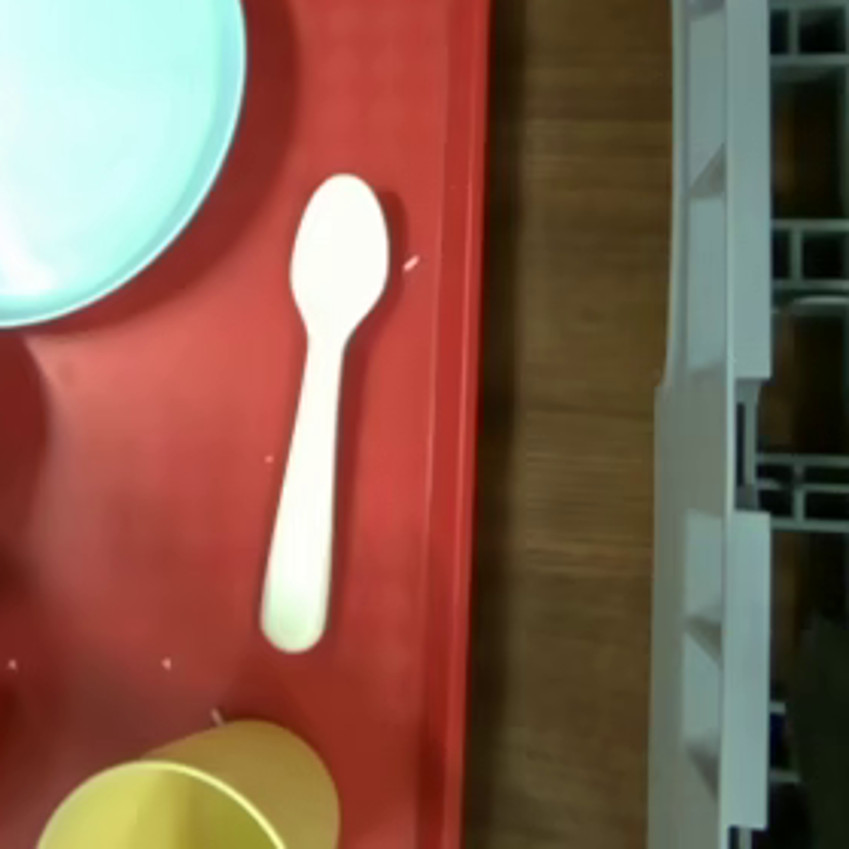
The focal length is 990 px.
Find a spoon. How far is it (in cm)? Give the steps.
Position in the image: (342, 254)
Edge pixels: (285, 648), (352, 178)
Span in pixels = sqrt((352 - 285)**2 + (648 - 178)**2) = 475 px
True span ~ 15.8 cm
Distance from the camera = focal length * true span / span in pixels = 990 * 15.8 / 475 = 32.9 cm
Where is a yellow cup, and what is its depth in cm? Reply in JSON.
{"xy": [232, 789], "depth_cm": 25.4}
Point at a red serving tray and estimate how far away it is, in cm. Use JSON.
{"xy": [65, 594], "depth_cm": 35.4}
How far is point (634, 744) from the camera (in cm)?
30.5
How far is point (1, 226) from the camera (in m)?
0.379
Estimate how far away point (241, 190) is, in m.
0.360
